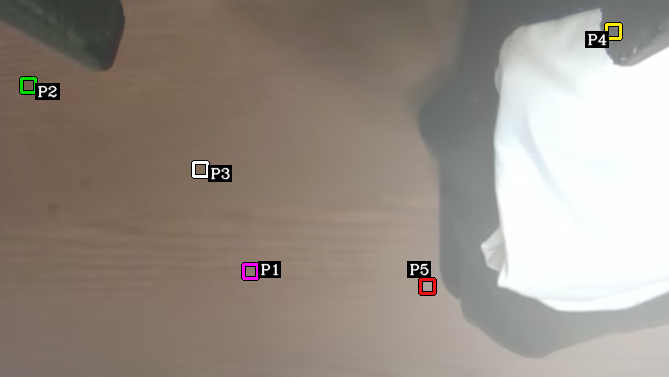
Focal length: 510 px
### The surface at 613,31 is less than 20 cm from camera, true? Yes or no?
yes

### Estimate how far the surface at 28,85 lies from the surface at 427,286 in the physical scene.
About 28.7 cm apart.

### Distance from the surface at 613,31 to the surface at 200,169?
About 26.2 cm, straight-line.

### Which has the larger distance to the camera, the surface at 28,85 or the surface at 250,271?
My answer is the surface at 250,271.

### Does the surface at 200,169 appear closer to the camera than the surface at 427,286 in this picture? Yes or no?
yes

